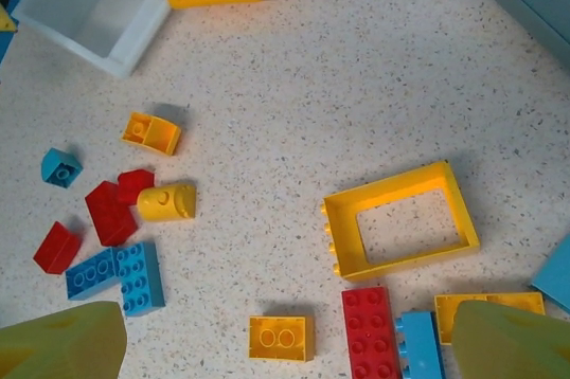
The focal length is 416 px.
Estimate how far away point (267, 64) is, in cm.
42.4
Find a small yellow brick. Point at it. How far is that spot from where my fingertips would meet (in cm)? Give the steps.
Where the fingertips would meet: at (287, 321), depth ≈ 9.3 cm
Small yellow brick: at (282, 338), depth ≈ 31.5 cm
Ahead = object depth - fingertip depth = 31.5 - 9.3 = 22.2 cm
Right of the fingertips ≈ -0.1 cm
Down from the fingertips ≈ 9.6 cm
Straight-line distance = sqrt(ahead^2 + right^2 + down^2) = sqrt(22.2^2 + (-0.1)^2 + 9.6^2) = 24.2 cm
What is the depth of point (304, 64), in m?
0.41
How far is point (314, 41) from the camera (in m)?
0.41
